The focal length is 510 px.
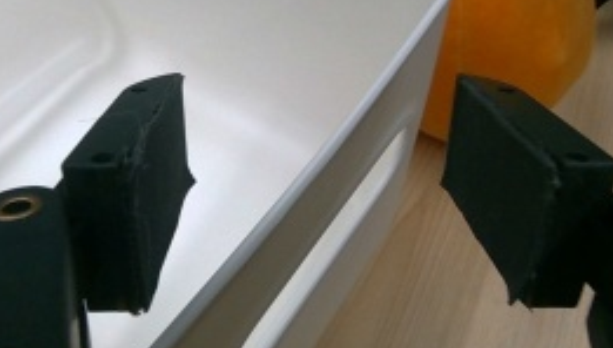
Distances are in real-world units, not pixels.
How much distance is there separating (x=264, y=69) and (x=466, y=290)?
0.145 metres

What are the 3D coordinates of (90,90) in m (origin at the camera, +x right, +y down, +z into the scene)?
(-0.127, -0.049, 0.291)

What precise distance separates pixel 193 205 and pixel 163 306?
0.050 m

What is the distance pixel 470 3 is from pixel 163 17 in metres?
0.167

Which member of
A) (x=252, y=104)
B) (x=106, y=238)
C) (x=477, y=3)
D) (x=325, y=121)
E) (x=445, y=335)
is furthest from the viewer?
(x=252, y=104)

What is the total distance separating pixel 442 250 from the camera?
24.8cm

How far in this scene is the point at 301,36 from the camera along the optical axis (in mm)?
235

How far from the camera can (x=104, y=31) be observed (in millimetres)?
299

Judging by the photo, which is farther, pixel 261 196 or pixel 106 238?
pixel 261 196

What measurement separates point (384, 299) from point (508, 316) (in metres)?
0.054

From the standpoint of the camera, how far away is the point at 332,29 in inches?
8.66

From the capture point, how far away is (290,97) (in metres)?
0.264

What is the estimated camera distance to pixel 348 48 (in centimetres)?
22.1

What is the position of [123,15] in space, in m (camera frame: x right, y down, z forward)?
(-0.109, -0.094, 0.293)

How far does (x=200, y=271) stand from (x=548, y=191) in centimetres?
18.9

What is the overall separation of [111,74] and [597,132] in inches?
11.00

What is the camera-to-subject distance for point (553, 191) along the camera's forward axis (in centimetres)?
7.6

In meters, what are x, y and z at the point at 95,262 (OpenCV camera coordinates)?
(-0.033, 0.014, 0.080)

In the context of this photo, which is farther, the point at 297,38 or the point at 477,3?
the point at 297,38

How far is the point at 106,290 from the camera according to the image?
0.082 m

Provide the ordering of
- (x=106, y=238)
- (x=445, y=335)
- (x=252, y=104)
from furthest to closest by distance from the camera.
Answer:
(x=252, y=104) → (x=445, y=335) → (x=106, y=238)

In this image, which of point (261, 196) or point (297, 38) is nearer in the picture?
point (297, 38)

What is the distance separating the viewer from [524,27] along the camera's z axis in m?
0.209
